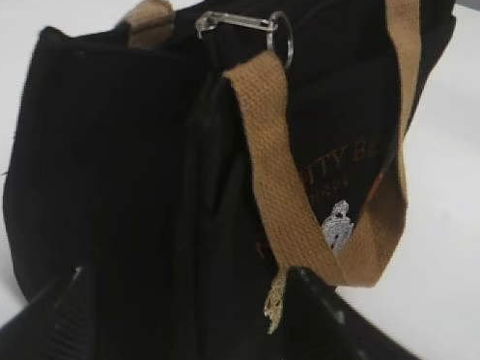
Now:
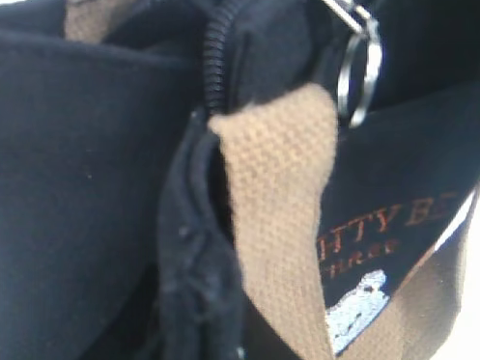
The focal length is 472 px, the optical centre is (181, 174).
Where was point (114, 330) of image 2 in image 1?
on the gripper
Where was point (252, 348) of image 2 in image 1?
on the gripper
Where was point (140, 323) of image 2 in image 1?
on the gripper
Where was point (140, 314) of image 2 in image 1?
on the gripper
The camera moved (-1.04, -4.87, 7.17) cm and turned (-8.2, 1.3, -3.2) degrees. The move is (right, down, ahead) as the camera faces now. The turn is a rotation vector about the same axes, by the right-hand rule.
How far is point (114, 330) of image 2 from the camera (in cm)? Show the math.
Match in image 1: it moves with the camera, so can't triangulate
Estimated depth ≈ 8.6 cm
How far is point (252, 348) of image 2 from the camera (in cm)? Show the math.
Match in image 1: it moves with the camera, so can't triangulate
Estimated depth ≈ 8.0 cm
